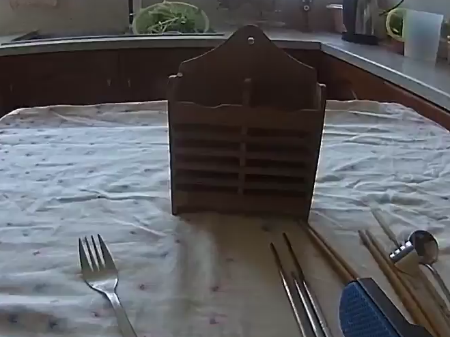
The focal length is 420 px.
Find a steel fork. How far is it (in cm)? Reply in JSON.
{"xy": [125, 327], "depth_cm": 28.0}
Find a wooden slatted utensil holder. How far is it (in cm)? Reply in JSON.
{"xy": [245, 136], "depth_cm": 38.8}
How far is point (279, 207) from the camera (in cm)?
41.0
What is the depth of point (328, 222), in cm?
40.7
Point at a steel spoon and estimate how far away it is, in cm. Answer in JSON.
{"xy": [423, 249], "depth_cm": 33.0}
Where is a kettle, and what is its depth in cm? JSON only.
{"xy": [361, 10], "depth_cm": 139.6}
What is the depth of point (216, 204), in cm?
42.1
